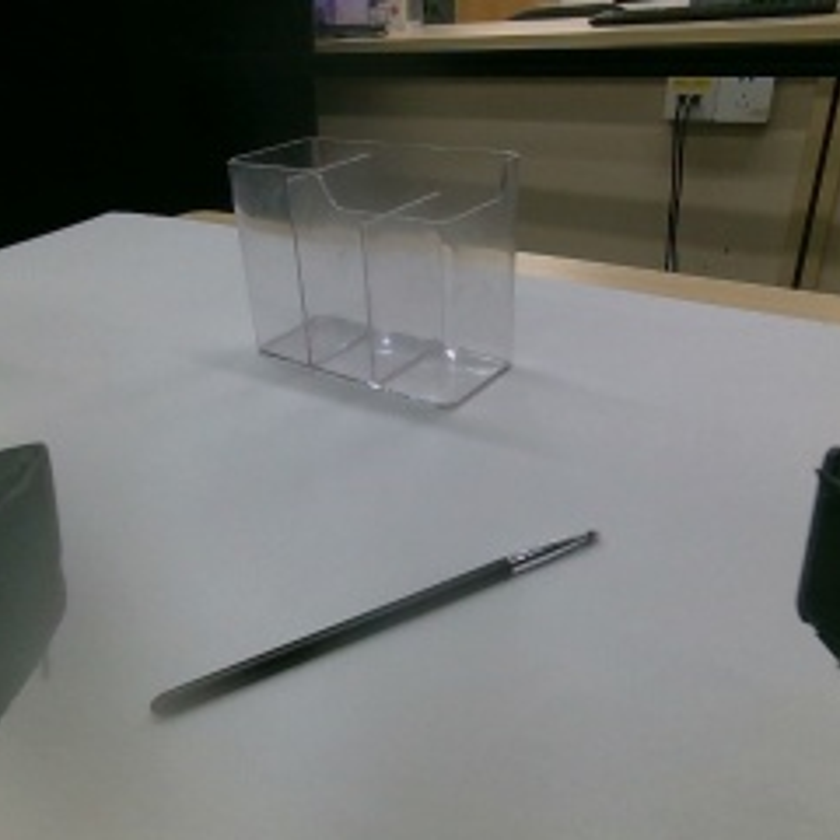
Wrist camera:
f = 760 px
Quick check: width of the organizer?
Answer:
131 millimeters
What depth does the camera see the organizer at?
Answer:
315 millimeters
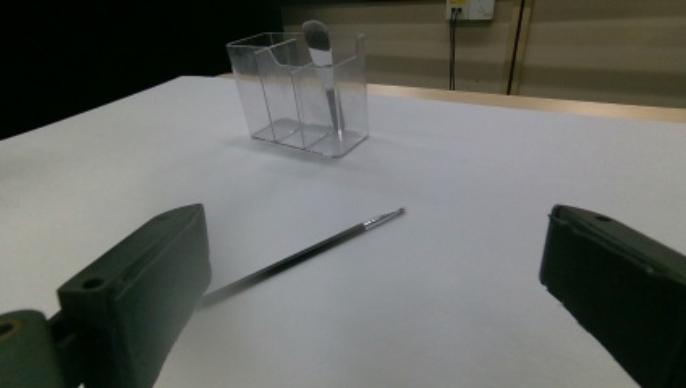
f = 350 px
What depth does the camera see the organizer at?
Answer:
338 millimeters
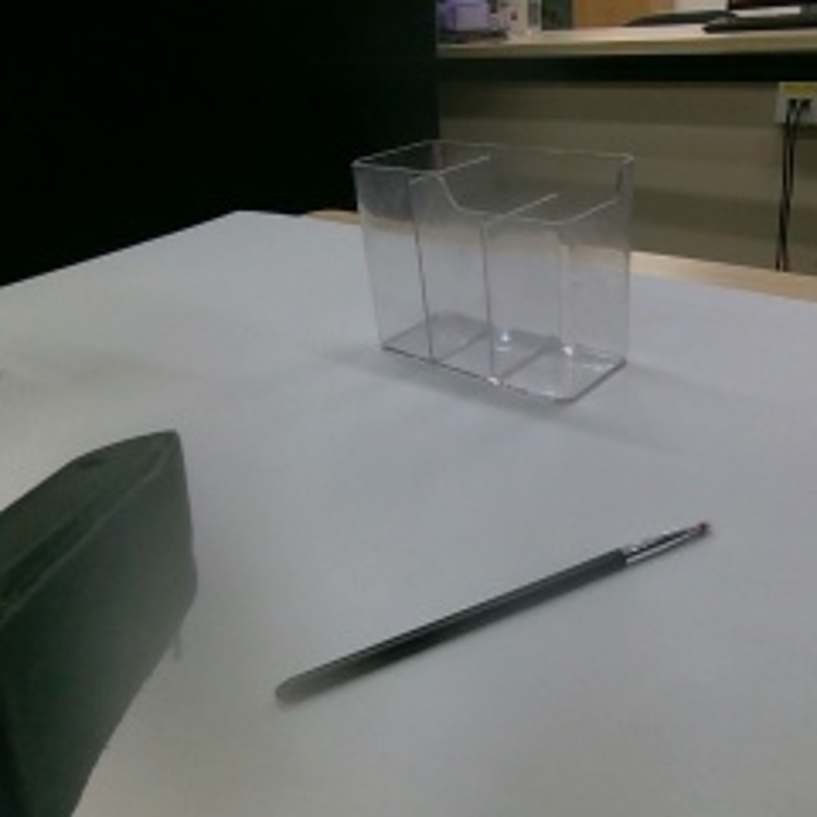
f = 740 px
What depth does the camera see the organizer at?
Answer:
315 millimeters
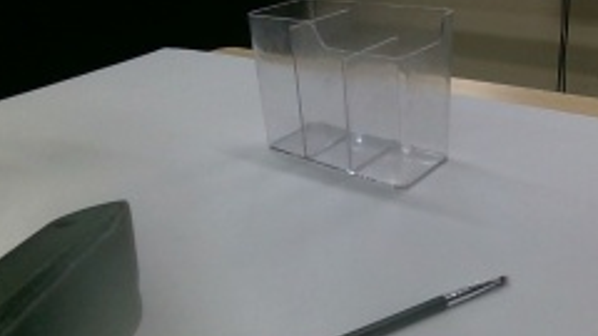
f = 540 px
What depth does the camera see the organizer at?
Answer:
317 millimeters
